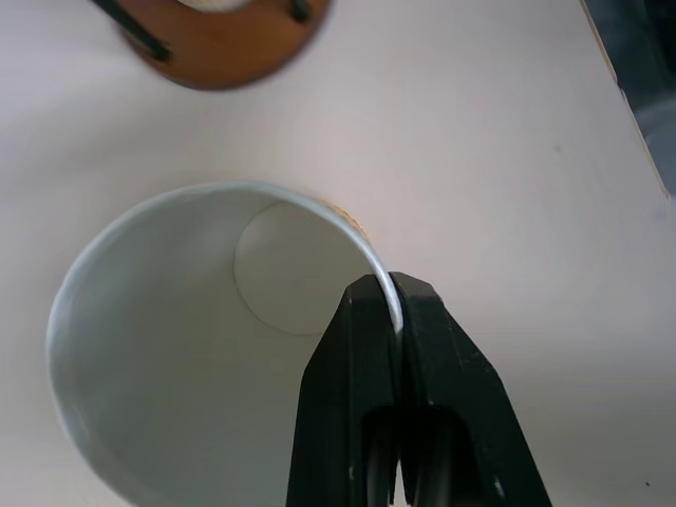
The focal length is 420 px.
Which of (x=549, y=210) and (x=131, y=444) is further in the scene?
(x=549, y=210)

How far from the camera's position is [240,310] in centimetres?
14.9

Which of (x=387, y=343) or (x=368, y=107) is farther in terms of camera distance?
(x=368, y=107)

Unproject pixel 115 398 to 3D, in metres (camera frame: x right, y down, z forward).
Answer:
(-0.045, 0.029, 0.082)

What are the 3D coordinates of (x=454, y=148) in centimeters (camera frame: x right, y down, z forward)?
(5.2, -4.8, 18.7)

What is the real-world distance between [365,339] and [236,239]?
0.309 feet

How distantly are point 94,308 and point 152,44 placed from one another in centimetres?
15.1

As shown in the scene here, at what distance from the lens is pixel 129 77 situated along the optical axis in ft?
0.657

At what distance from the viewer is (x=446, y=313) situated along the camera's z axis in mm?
72

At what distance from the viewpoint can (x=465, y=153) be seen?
0.612 ft

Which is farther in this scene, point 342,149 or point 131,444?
point 342,149

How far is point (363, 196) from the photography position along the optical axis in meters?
0.193

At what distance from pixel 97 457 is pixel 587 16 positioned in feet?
0.761

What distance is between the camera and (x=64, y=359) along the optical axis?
76mm

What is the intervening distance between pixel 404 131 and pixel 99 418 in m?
0.161

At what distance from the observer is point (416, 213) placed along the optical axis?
0.191m

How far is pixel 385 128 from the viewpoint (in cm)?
19.1

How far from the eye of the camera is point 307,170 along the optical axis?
195 mm

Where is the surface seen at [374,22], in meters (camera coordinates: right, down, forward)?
(0.016, -0.106, 0.189)

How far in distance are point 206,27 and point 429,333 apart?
0.608 feet

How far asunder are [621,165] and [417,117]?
9.1cm
